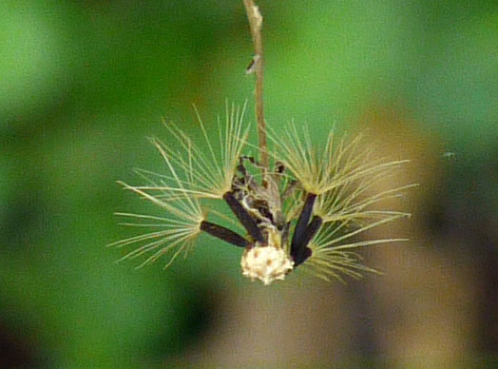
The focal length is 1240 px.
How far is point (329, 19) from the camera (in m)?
0.095
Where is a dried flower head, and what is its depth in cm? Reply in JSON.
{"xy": [267, 200], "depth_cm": 7.3}
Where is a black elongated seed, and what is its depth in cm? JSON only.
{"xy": [302, 224], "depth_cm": 7.4}
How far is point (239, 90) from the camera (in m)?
0.097
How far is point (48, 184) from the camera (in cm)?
10.1
